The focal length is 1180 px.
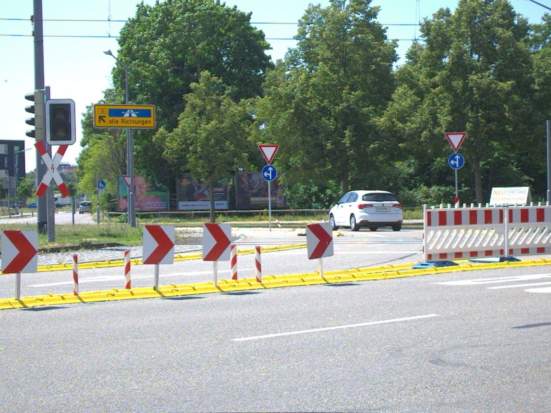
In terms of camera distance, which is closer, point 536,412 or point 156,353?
point 536,412

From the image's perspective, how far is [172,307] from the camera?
553 inches

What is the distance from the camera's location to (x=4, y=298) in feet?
45.9

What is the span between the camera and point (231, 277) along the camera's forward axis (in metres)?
18.2

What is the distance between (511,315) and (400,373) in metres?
4.25

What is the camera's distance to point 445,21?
57.2 m

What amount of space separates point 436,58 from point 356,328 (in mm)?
47843

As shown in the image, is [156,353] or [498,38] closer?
[156,353]

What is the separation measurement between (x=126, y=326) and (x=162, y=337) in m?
0.93

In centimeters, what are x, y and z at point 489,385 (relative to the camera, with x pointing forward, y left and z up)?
(871, -157, -132)

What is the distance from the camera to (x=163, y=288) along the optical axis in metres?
15.4

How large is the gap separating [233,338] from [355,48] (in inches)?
2046

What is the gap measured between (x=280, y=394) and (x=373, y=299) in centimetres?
669

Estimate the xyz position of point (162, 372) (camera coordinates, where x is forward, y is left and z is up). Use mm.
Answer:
(9240, 886, -1295)

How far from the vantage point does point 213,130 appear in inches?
2661

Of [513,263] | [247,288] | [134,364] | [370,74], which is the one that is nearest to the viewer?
[134,364]

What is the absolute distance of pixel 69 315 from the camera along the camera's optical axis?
13.2 meters

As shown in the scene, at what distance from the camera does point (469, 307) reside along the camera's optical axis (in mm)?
13926

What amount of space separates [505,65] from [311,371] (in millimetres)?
48597

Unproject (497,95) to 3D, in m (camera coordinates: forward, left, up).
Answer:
(54.72, -10.29, 5.13)

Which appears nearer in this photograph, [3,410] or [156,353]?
[3,410]

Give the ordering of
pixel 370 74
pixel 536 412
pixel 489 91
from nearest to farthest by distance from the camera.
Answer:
pixel 536 412 < pixel 489 91 < pixel 370 74

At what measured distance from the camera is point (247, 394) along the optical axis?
27.3ft
